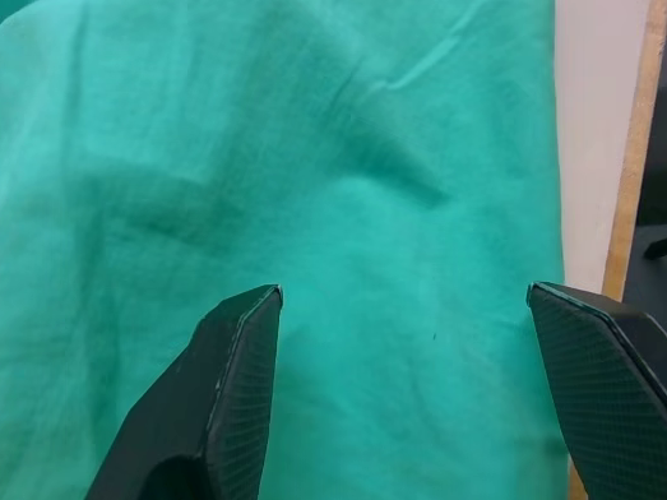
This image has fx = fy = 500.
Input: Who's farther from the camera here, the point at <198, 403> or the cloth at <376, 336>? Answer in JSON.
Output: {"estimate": "cloth at <376, 336>"}
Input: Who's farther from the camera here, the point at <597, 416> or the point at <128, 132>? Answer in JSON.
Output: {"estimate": "point at <128, 132>"}
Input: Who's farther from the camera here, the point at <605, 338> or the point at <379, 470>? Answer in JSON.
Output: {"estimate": "point at <379, 470>"}
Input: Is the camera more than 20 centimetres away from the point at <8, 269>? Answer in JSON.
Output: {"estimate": false}
